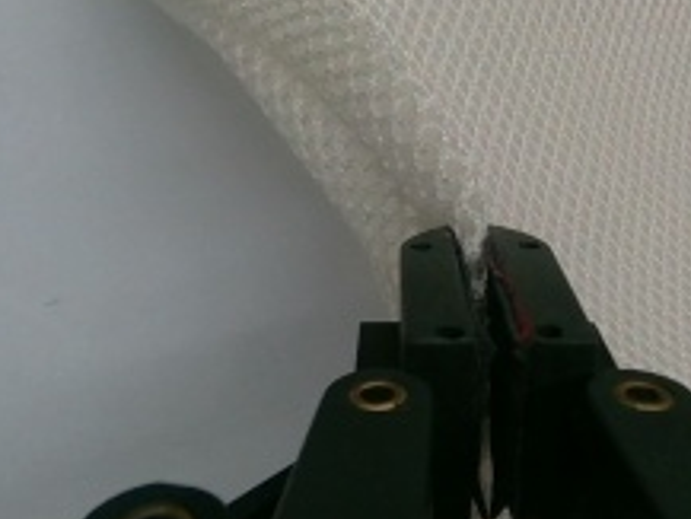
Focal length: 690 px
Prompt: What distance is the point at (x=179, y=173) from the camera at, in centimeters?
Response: Its depth is about 19.1 centimeters.

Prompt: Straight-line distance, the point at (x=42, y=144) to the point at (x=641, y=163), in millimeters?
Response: roughly 162 millimeters

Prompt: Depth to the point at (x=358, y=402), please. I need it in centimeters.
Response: 7.2 centimeters, roughly.

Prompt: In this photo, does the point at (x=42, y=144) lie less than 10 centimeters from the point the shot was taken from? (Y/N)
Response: N

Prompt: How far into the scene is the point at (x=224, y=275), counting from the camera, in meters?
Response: I'd say 0.176 meters.

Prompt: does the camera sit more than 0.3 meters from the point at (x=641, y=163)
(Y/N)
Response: N

